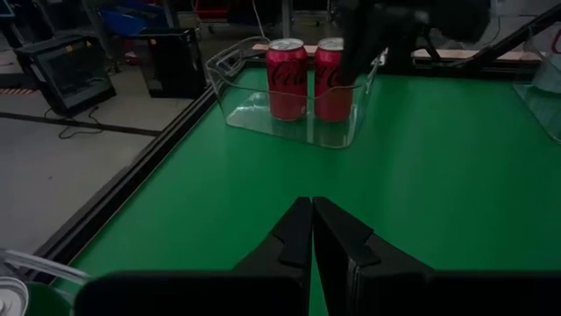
Left/right direction to push the red can at (x=287, y=61) to the silver can at (x=14, y=293): left.
In terms of distance from the viewer, the red can at (x=287, y=61) is, compared with the silver can at (x=14, y=293), farther.
For the silver can at (x=14, y=293) versus the red can at (x=287, y=61) in the camera frame, the vertical direction is down.
